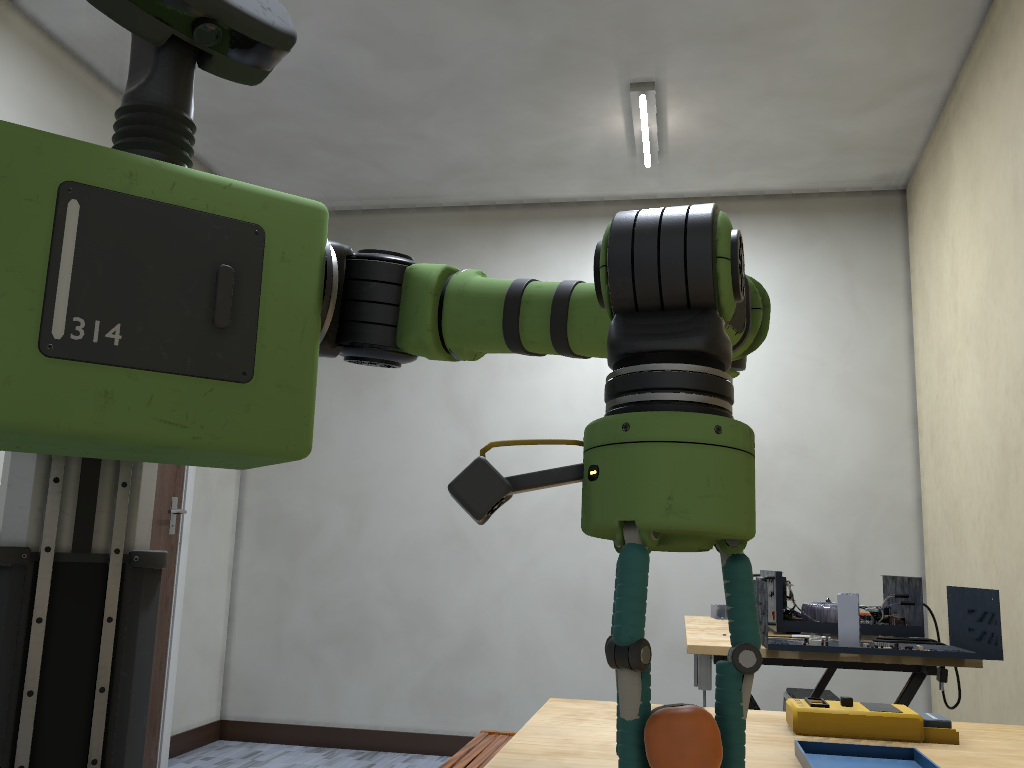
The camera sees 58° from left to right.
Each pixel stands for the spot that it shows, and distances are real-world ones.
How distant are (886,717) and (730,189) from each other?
145.96 inches

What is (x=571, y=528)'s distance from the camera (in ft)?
13.898

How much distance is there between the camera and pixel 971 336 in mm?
3141

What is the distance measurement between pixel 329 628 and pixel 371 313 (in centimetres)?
378.7

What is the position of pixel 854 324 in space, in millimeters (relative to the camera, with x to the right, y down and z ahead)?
(1547, -269, 4184)

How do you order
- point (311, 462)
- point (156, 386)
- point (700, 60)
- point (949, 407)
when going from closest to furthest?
point (156, 386)
point (700, 60)
point (949, 407)
point (311, 462)

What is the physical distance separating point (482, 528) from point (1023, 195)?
262.1 cm

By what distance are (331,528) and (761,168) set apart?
258.4cm

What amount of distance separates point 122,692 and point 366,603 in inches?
141.95

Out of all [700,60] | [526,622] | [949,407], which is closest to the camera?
[700,60]

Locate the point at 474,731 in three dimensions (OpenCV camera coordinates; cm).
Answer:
(-16.8, 155.4, 414.3)

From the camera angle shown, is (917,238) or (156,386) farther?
(917,238)

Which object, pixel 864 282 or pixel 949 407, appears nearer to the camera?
pixel 949 407

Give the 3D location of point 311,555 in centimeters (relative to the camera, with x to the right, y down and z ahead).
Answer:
(-95.8, 82.0, 442.8)

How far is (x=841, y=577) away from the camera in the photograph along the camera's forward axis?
3.994m

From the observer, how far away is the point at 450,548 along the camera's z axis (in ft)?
14.163

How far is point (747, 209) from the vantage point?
437.0 cm

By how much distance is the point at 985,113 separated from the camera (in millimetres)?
2938

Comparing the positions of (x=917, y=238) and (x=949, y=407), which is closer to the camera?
(x=949, y=407)

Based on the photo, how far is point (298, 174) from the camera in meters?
4.309

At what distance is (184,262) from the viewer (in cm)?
72.3

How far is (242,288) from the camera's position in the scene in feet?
2.452

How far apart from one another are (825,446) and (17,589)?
378.0cm
